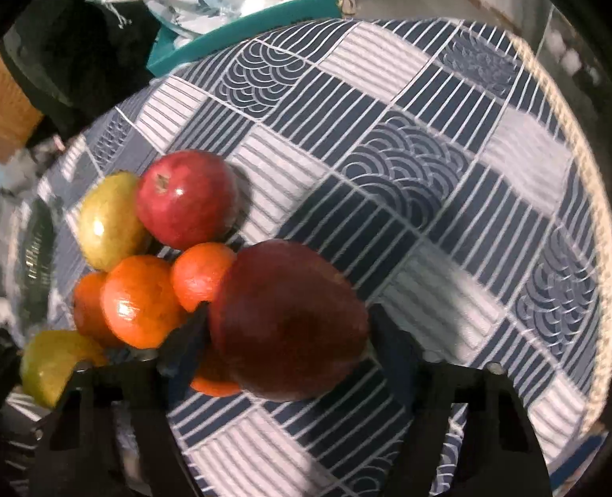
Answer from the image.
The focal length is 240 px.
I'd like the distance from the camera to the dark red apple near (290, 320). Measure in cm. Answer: 8 cm.
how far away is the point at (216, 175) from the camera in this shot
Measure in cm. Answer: 13 cm.
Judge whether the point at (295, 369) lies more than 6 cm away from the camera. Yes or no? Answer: Yes.
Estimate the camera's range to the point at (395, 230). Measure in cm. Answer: 14 cm.
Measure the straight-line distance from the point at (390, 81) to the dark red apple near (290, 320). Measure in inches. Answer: 7 in.
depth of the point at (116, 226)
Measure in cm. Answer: 13 cm.
